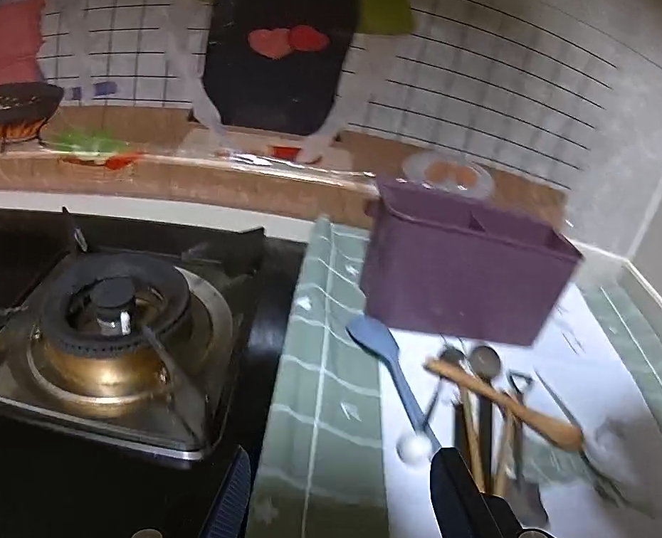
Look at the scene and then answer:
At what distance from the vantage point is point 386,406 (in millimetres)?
301

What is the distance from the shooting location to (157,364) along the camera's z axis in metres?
0.28

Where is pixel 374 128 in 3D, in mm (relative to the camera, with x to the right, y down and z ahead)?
(49, -167, 498)

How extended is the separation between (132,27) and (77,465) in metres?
0.47

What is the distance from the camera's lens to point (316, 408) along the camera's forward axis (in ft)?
0.90

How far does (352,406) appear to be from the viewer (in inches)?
11.45

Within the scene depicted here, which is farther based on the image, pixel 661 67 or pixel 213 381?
pixel 661 67

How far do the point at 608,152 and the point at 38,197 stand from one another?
761 millimetres

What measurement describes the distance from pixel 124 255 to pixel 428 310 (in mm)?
264

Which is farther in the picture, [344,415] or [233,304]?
[233,304]

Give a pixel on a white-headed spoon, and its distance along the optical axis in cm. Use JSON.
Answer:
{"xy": [415, 448], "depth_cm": 27.0}

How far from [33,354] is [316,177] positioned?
36.8 centimetres

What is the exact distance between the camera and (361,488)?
0.768 ft

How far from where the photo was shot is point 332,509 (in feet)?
0.71

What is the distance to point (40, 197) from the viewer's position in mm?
497

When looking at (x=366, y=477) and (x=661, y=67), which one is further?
(x=661, y=67)

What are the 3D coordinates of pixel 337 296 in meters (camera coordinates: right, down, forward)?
(0.006, 0.025, 0.396)

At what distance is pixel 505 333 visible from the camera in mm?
387
